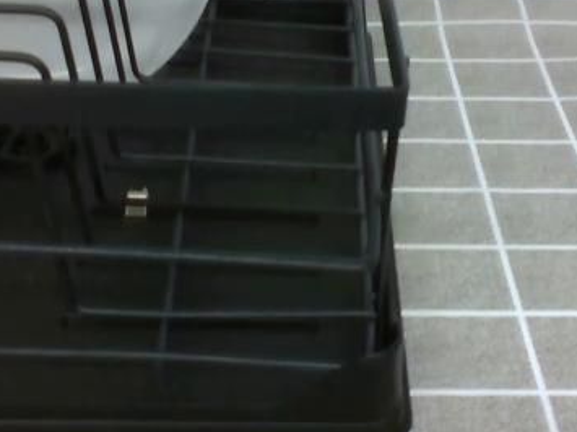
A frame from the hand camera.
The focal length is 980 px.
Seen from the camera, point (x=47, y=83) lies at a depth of 8.0 inches.
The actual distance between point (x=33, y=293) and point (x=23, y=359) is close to 1.3 inches.
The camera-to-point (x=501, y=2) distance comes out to 18.2 inches.
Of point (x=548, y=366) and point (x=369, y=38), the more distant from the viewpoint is point (x=369, y=38).
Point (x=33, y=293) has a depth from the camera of 11.1 inches.
